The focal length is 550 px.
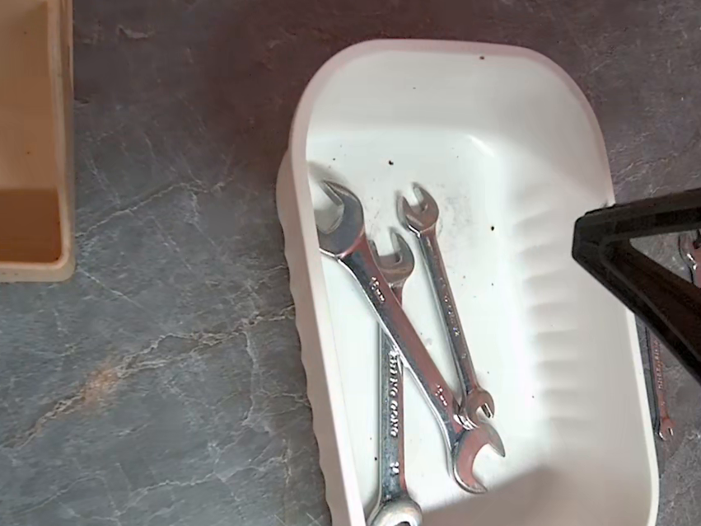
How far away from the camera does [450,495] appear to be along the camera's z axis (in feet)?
0.937

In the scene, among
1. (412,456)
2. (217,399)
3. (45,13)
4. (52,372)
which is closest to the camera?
(45,13)

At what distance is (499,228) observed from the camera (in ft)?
1.061

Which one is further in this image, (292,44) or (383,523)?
(292,44)

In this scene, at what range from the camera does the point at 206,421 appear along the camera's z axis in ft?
0.812

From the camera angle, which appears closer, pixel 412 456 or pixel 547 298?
pixel 412 456

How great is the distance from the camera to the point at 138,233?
0.248 meters

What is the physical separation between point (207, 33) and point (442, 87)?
11.3cm

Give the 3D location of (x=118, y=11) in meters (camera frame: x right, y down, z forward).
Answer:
(-0.100, -0.102, 0.258)

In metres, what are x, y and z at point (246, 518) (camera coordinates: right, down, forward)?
(-0.046, 0.109, 0.248)

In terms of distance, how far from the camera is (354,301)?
0.281 meters

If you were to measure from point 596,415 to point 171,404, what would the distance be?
0.217 metres

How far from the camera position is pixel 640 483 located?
0.872 feet

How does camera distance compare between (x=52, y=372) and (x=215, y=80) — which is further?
(x=215, y=80)

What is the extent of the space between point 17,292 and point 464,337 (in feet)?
0.684

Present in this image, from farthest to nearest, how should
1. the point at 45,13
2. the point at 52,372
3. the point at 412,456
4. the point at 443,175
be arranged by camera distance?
the point at 443,175
the point at 412,456
the point at 52,372
the point at 45,13

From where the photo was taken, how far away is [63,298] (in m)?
0.234

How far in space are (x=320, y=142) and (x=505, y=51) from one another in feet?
0.316

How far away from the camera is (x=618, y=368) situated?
0.908ft

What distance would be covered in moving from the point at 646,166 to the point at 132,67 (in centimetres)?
32.8

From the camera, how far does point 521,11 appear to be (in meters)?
0.352

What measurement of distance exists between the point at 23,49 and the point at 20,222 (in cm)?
6.9

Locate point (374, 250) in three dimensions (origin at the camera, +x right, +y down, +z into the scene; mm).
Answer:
(13, -5, 286)
